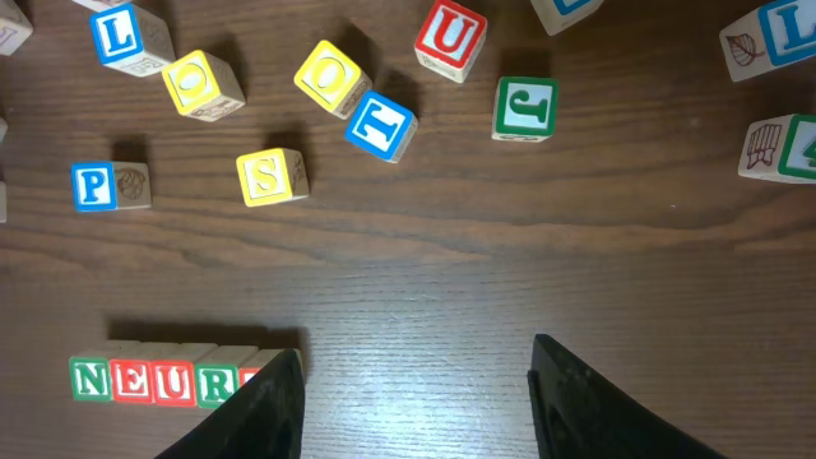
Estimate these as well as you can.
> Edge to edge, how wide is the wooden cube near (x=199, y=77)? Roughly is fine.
~0.04 m
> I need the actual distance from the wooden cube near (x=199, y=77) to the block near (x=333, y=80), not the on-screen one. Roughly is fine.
~0.08 m
